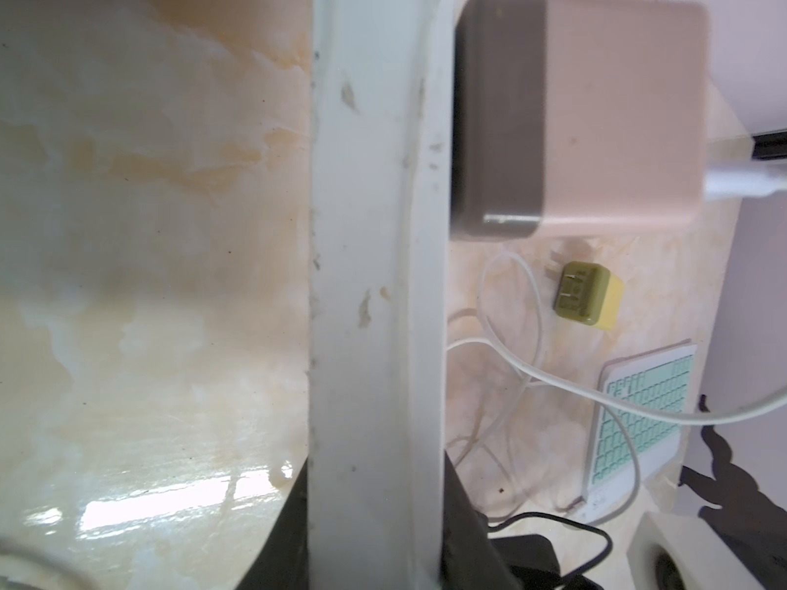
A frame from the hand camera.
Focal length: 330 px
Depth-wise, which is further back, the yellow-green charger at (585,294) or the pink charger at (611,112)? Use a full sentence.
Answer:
Between the pink charger at (611,112) and the yellow-green charger at (585,294), the one that lies farther from the camera is the yellow-green charger.
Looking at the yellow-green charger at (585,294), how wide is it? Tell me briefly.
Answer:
The yellow-green charger at (585,294) is approximately 49 mm in width.
